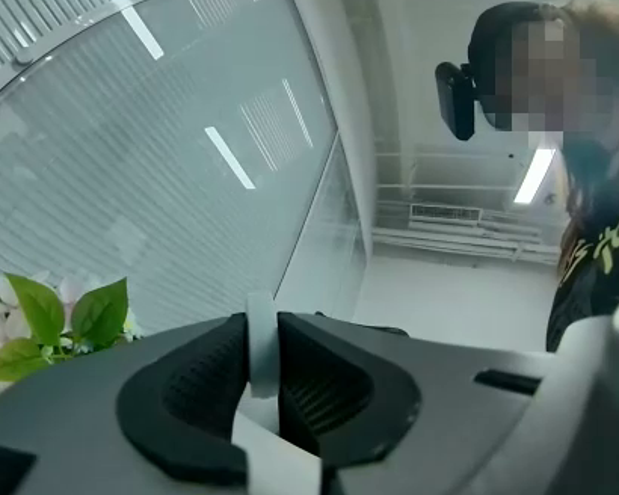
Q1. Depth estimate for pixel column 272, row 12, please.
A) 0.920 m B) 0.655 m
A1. B) 0.655 m

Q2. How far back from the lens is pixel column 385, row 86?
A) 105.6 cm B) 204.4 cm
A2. B) 204.4 cm

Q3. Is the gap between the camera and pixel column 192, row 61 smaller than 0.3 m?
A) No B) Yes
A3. A) No

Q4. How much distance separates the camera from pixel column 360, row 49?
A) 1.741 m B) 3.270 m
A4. A) 1.741 m

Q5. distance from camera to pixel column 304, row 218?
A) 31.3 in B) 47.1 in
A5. B) 47.1 in

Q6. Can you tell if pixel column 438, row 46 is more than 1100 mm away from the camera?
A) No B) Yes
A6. B) Yes

